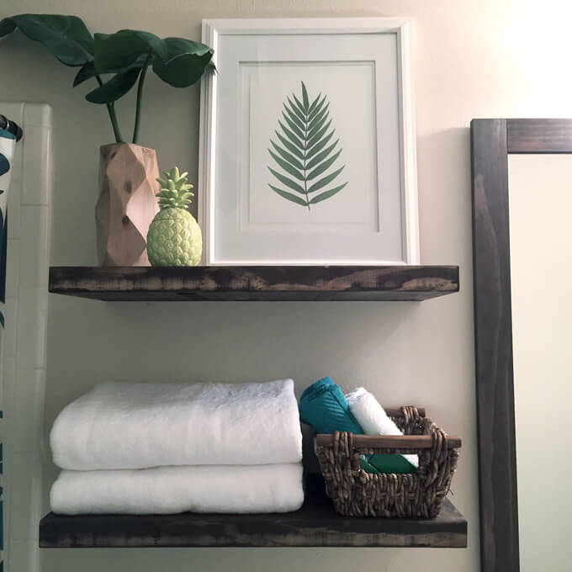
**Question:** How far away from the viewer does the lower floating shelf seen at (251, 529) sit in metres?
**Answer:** From the lens, the lower floating shelf seen at (251, 529) is about 1.18 m away.

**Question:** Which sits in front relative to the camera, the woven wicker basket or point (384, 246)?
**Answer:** Weighing the woven wicker basket against point (384, 246) for camera distance, the nearer is the woven wicker basket.

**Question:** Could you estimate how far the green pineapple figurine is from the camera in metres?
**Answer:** Relative to the camera, the green pineapple figurine sits at a depth of 1.25 m.

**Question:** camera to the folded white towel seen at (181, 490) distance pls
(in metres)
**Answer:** Relative to the camera, the folded white towel seen at (181, 490) sits at a depth of 1.19 m.

